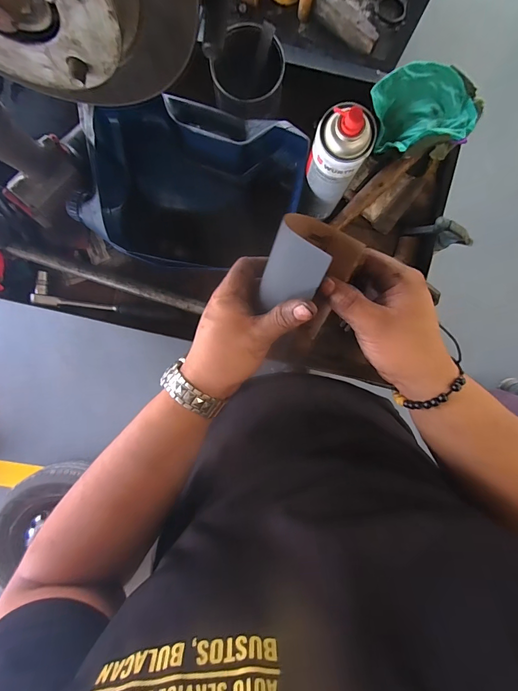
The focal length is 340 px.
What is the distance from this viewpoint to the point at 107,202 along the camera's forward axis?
0.535 metres

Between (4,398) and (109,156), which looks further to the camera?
(4,398)

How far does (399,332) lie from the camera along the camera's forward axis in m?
0.260

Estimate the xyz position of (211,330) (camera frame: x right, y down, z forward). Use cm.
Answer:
(-4.0, -1.2, 28.1)

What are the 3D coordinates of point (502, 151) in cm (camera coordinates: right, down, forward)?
(111.9, -88.9, 159.6)

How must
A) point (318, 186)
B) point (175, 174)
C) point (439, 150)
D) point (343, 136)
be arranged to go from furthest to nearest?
point (175, 174), point (439, 150), point (318, 186), point (343, 136)

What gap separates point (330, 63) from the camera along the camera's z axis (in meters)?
1.271

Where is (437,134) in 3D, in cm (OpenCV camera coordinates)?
(24.8, -29.4, 48.3)

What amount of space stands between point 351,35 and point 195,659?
1.702 metres

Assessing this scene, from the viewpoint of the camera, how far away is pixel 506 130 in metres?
1.554

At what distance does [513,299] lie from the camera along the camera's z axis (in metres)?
1.664

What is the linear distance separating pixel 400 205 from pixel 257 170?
0.784 ft

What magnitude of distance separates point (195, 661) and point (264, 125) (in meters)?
0.539

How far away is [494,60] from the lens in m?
1.424

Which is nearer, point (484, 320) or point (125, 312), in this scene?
point (125, 312)

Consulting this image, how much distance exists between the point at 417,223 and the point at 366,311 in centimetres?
40.3

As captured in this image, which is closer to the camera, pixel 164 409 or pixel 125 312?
pixel 164 409

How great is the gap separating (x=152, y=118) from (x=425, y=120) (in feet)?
1.347

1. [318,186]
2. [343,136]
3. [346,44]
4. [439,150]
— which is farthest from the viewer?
[346,44]

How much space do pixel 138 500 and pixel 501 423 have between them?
315mm

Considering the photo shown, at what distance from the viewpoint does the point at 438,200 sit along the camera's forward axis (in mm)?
549

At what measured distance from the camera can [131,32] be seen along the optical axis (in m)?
0.241

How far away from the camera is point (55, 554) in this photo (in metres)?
0.279
